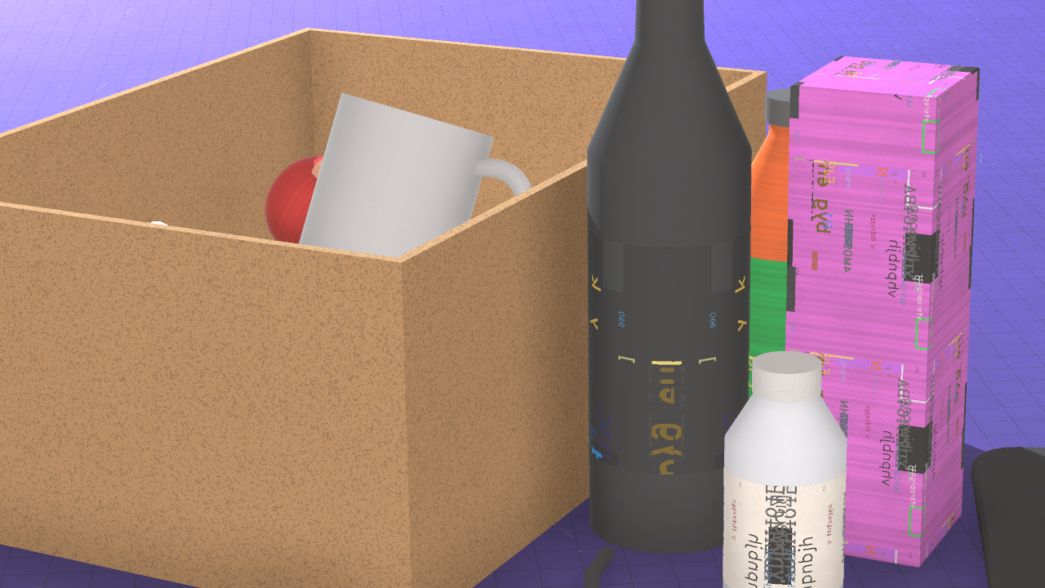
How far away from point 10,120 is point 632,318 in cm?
100.8

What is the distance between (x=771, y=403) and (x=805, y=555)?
68mm

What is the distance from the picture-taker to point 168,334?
43.71 inches

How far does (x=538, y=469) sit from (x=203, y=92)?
35.7cm

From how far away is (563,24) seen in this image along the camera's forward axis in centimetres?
235.8

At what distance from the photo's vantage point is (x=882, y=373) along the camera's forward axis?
3.713ft

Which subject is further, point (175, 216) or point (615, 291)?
point (175, 216)

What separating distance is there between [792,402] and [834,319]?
3.15 inches

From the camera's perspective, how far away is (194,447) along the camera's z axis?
44.14 inches

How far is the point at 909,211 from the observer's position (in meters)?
1.10

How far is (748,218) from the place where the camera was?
45.19 inches

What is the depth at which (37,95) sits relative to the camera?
2105mm

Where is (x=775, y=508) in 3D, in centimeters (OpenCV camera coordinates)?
(10.8, 9.2, 107.1)

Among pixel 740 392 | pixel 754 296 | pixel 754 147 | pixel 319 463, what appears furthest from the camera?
pixel 754 147

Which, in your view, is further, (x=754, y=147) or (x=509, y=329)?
(x=754, y=147)

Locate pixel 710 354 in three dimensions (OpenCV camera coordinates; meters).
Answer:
(0.086, 0.028, 1.146)

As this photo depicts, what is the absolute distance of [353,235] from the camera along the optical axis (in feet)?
4.16
